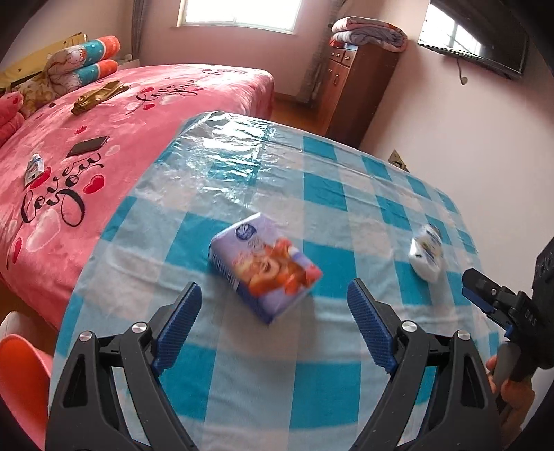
**Question:** Tell me which of the surface at (367, 311) and the surface at (401, 301) is more distant from the lens.
**Answer:** The surface at (401, 301) is farther.

**Question:** Point to the pink bed, then give the depth in centimetres. If something is missing from the image, reply can't see it.
**Answer:** (130, 142), 41.0 cm

**Question:** Where in the image can you see a brown cabinet? If something is missing from the image, reply can't see it.
**Answer:** (357, 87)

